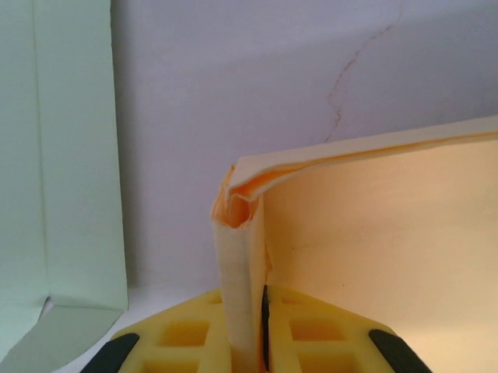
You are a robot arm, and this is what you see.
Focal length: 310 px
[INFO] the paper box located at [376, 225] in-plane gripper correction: 4.7 cm to the right, 0.7 cm up
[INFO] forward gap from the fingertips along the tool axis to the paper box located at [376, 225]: 3.1 cm
